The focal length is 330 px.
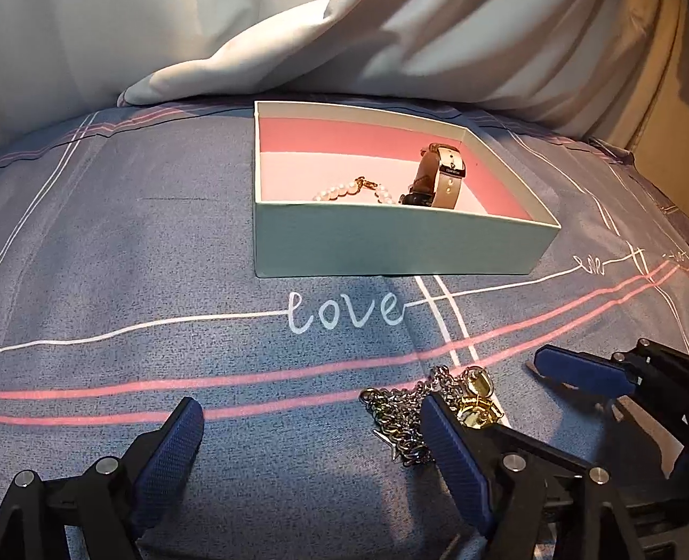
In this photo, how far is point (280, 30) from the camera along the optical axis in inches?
9.27

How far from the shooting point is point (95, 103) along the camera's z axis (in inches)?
12.37

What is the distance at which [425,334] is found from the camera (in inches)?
6.60

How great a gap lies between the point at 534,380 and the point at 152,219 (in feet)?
0.828

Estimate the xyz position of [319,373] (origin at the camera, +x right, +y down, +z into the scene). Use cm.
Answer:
(-1.1, 4.0, 13.6)

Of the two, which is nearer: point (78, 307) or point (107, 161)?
point (78, 307)

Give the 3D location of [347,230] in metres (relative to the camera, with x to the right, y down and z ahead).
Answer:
(0.002, -0.024, 0.157)

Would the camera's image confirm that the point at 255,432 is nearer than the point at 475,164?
Yes

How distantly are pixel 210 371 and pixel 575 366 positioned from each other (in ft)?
0.569

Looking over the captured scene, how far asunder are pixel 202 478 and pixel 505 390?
147 millimetres

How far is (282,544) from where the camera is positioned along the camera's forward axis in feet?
0.272

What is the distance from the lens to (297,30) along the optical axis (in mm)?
229

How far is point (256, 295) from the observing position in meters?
0.157

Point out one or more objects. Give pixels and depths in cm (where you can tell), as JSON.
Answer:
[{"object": "pearl bracelet", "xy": [354, 189]}, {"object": "blue-grey cover", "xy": [100, 271], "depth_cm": 15.1}, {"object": "watch", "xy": [441, 178], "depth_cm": 19.8}]

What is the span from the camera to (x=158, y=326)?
0.134 meters

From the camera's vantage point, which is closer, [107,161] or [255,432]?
[255,432]

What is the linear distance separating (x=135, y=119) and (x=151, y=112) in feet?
0.072

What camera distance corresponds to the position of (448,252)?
185 mm
